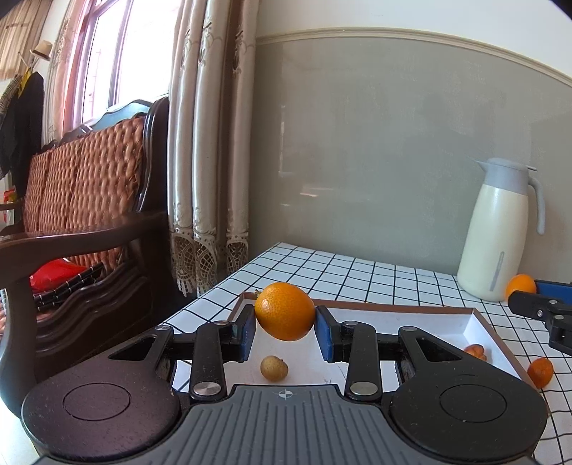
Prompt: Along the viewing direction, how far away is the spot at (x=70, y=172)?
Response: 83.4cm

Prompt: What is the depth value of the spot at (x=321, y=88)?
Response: 55.6cm

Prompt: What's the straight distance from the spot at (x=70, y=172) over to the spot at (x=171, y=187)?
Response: 69.2cm

